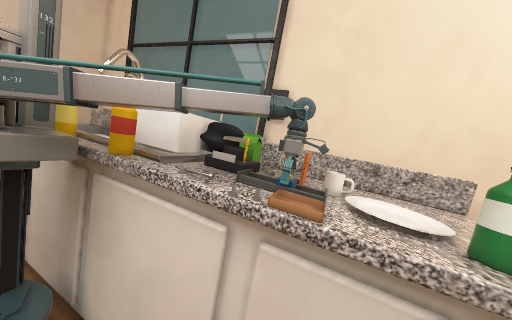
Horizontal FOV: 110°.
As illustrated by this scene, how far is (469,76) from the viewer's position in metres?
0.895

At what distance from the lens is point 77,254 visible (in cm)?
86.9

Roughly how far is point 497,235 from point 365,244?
233mm

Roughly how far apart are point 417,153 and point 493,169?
30.1 cm

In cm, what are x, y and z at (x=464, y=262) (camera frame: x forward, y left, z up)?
(33.8, -39.1, -19.2)

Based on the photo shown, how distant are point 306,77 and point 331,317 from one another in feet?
3.970

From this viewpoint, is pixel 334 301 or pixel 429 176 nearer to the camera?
pixel 334 301

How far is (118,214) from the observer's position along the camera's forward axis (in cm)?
72.5

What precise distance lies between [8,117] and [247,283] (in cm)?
92.2

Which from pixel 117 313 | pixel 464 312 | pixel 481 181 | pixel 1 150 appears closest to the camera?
pixel 464 312

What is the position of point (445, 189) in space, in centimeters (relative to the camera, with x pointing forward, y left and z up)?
(79.1, -83.1, -12.9)

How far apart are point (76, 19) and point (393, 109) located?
287.0 cm

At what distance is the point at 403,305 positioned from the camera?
37.1cm

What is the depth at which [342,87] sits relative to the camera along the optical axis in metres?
1.115

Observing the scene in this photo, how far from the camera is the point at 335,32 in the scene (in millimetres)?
1121

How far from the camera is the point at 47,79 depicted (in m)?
0.470

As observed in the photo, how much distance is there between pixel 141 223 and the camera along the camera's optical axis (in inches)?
26.46

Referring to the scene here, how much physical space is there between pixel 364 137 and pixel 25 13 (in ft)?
5.116

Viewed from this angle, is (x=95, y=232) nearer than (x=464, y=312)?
No

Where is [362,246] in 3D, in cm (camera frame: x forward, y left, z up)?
(35.0, -20.7, -16.8)

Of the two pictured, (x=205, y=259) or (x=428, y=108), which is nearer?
(x=205, y=259)

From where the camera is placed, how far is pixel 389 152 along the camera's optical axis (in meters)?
1.031

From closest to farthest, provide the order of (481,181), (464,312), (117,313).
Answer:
(464,312) → (117,313) → (481,181)
